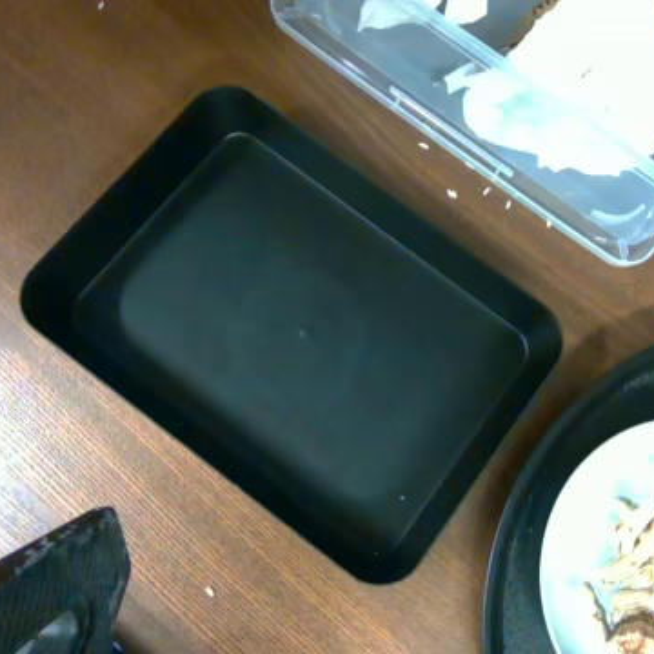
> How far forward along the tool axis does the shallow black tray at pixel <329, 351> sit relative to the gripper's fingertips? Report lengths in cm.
approx. 25.8 centimetres
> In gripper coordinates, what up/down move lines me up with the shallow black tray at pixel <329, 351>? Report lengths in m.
down: 0.106 metres
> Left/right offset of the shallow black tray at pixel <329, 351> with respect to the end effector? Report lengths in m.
left: 0.056 metres
